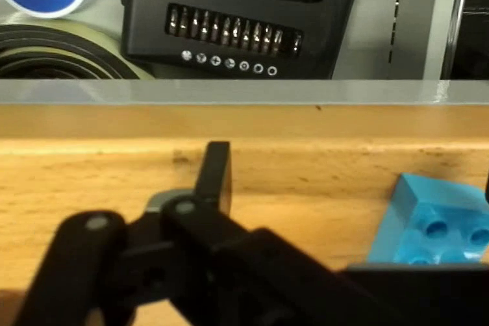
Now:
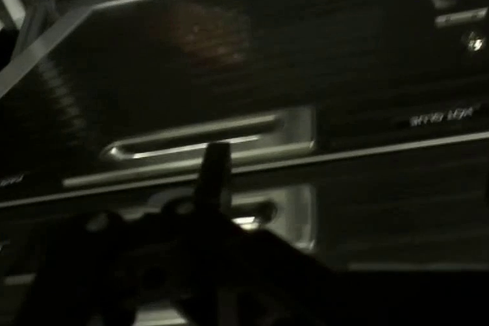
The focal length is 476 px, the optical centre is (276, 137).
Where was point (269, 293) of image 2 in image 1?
on the gripper
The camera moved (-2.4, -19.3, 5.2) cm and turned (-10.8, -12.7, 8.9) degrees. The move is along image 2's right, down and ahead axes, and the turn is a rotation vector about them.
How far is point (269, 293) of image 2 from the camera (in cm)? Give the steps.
Same point in image 1: it moves with the camera, so can't triangulate
Depth by eye ≈ 8.1 cm
